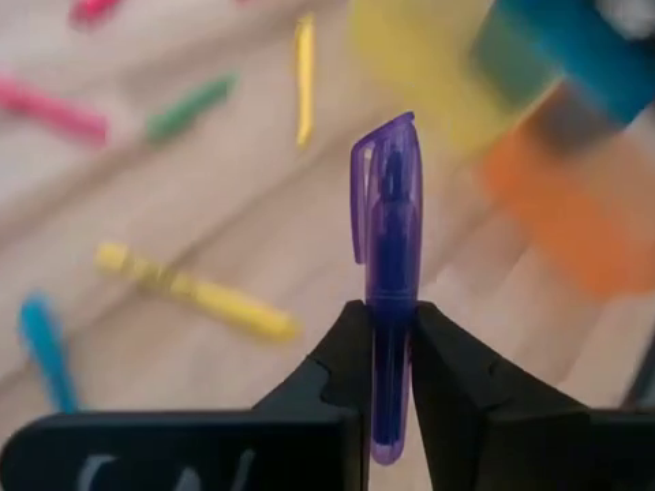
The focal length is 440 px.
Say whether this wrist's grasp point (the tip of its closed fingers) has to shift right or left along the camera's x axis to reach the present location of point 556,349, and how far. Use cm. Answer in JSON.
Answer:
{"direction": "right", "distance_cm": 18.3}

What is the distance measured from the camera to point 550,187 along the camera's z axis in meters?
0.447

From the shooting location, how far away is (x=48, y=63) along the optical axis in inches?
12.73

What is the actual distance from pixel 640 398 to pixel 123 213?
45.8cm

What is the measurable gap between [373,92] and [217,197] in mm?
186

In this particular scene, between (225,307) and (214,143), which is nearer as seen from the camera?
(225,307)

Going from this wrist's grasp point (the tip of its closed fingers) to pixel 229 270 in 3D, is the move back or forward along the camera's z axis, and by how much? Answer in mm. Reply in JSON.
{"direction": "forward", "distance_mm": 201}

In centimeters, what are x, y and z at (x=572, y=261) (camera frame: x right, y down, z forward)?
(23.6, 1.5, 41.1)

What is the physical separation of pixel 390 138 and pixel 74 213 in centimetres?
26.7

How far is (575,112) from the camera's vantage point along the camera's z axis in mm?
419

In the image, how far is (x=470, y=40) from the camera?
1.488 feet

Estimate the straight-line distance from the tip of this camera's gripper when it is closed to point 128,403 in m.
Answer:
0.214

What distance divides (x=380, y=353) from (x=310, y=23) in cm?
38.8

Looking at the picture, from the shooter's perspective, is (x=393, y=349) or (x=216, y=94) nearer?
(x=393, y=349)

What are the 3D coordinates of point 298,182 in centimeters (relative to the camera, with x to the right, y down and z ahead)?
(-2.3, -5.0, 35.3)

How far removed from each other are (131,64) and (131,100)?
0.033m

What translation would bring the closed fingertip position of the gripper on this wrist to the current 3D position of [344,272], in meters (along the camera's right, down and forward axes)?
(-0.003, 0.000, 0.227)

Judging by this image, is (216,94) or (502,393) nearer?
(502,393)

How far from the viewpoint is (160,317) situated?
28.4 cm

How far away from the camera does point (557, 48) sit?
1.650ft

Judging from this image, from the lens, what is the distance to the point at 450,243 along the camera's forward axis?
0.378 meters

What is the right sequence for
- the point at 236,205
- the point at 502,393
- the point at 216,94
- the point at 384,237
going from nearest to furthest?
the point at 502,393
the point at 384,237
the point at 236,205
the point at 216,94

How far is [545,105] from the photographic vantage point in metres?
0.434

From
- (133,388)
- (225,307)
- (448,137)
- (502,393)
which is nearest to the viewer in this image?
(502,393)

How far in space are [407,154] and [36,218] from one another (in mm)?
275

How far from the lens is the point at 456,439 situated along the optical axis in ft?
0.224

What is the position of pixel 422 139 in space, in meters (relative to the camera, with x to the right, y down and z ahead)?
(0.089, -0.099, 0.411)
